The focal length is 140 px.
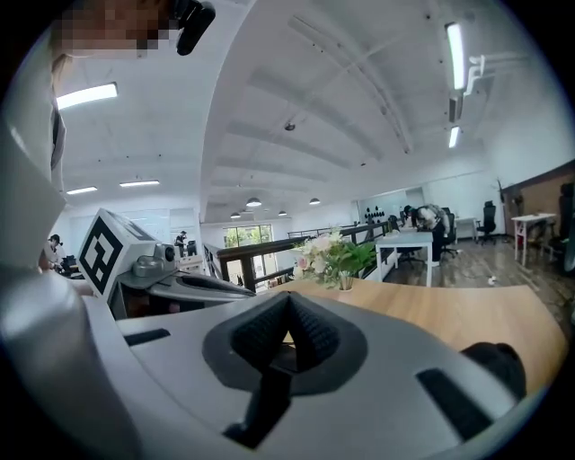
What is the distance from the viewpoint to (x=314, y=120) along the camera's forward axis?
2675mm

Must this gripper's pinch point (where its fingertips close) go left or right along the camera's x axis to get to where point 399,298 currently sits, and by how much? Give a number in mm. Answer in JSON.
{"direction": "right", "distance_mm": 442}

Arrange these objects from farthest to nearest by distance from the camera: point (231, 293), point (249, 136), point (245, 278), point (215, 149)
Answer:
point (249, 136) → point (215, 149) → point (245, 278) → point (231, 293)

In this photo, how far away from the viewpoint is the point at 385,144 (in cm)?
342.2

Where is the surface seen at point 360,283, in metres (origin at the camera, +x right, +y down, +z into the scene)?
(0.378, 0.298, 0.642)

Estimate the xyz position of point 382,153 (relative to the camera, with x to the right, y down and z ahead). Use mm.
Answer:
(3375, -2697, 4001)

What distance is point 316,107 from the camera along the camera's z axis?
2.27 metres

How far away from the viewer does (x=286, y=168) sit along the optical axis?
472.4 centimetres

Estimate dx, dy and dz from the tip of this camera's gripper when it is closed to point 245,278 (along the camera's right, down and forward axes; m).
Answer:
(-0.272, 0.278, 0.712)

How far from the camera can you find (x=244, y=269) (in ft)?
2.70

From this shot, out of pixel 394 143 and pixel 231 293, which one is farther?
pixel 394 143

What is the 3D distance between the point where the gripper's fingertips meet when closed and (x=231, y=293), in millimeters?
52

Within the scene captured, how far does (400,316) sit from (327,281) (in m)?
0.29

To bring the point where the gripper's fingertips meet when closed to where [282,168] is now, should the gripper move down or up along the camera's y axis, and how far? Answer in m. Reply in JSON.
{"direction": "up", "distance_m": 2.173}

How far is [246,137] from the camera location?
299.7 centimetres

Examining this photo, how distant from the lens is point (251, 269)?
84.3 centimetres

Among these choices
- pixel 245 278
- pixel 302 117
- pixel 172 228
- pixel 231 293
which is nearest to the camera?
pixel 231 293

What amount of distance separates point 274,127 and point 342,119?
1.65m

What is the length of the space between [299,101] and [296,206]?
13.832 ft

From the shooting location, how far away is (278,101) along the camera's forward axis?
2093 mm

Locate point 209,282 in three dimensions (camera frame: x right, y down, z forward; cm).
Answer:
(-10.1, 7.0, 15.1)

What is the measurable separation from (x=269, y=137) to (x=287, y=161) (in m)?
1.32

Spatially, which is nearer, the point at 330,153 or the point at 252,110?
the point at 252,110

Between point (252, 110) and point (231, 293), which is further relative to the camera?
point (252, 110)

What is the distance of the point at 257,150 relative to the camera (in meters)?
3.60

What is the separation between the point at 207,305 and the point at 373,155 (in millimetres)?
5864

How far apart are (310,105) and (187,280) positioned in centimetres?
334.6
